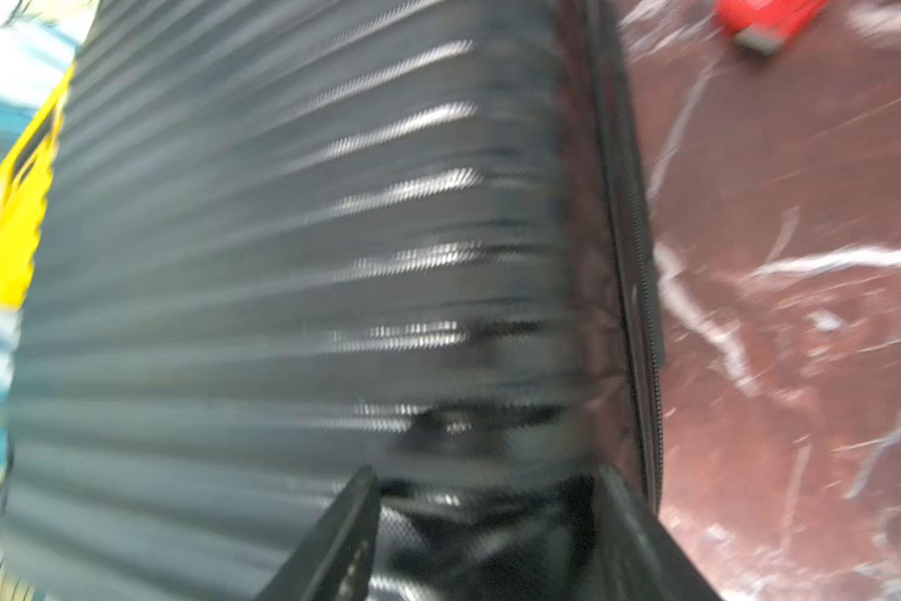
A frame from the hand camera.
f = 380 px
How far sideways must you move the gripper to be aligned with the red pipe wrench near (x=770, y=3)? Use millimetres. right: 194
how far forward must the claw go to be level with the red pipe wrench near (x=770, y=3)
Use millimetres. 247
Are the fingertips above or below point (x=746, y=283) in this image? below
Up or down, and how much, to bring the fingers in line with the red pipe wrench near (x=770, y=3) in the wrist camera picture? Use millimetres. up: 127
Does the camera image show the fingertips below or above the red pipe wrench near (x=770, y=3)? below
